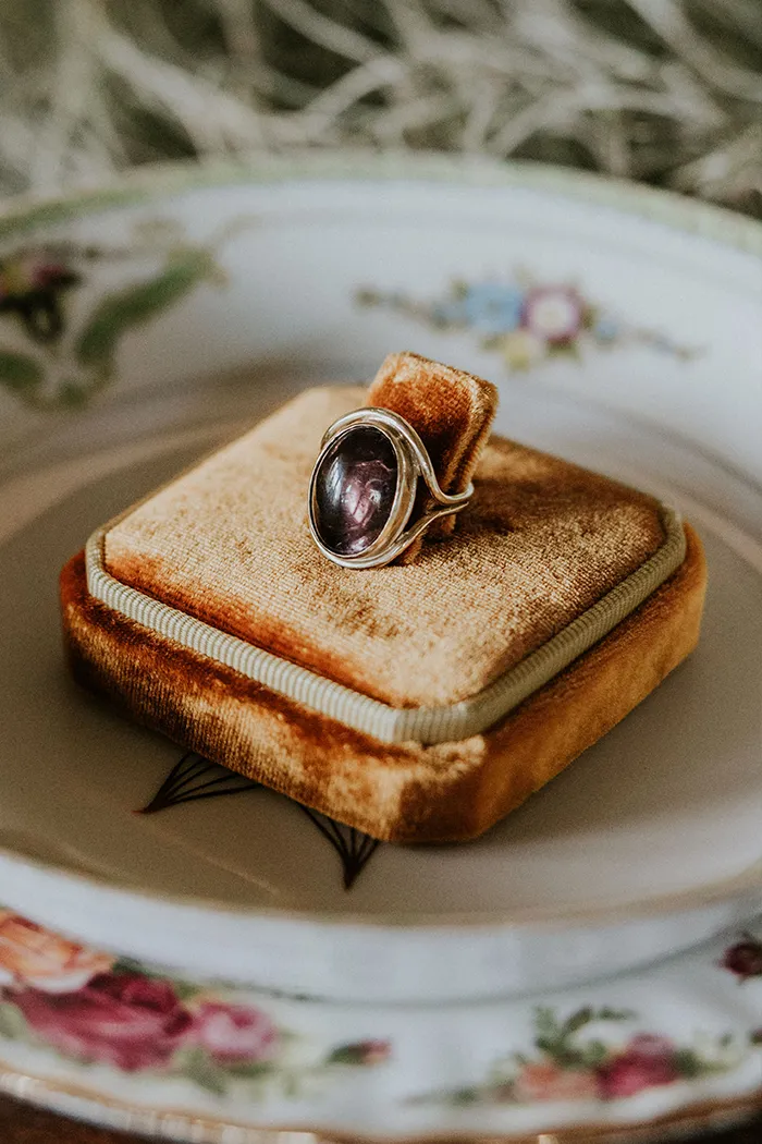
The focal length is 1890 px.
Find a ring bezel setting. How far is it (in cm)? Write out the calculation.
Pixel: (402, 493)
Opposite edges: (383, 409), (390, 563)
Apparent span = √((390 − 383)² + (563 − 409)²) = 154 px
Physical span ≈ 1.8 cm
Depth = focal length × physical span ÷ apparent span = 1890 × 1.8 ÷ 154 = 22.1 cm
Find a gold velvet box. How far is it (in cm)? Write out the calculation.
Pixel: (395, 635)
Opposite edges: (66, 621), (697, 631)
Apparent span = √((697 − 66)² + (631 − 621)²) = 631 px
Physical span ≈ 7.1 cm
Depth = focal length × physical span ÷ apparent span = 1890 × 7.1 ÷ 631 = 21.3 cm
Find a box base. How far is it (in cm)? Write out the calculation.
Pixel: (363, 758)
Opposite edges: (78, 681), (623, 717)
Apparent span = √((623 − 78)² + (717 − 681)²) = 546 px
Physical span ≈ 6.1 cm
Depth = focal length × physical span ÷ apparent span = 1890 × 6.1 ÷ 546 = 21.1 cm
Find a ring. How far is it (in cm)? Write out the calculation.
Pixel: (373, 489)
Opposite edges: (359, 568), (389, 410)
Apparent span = √((389 − 359)² + (568 − 410)²) = 161 px
Physical span ≈ 1.8 cm
Depth = focal length × physical span ÷ apparent span = 1890 × 1.8 ÷ 161 = 21.1 cm
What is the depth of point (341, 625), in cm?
20.9
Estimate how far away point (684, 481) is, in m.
0.27
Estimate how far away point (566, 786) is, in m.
0.21
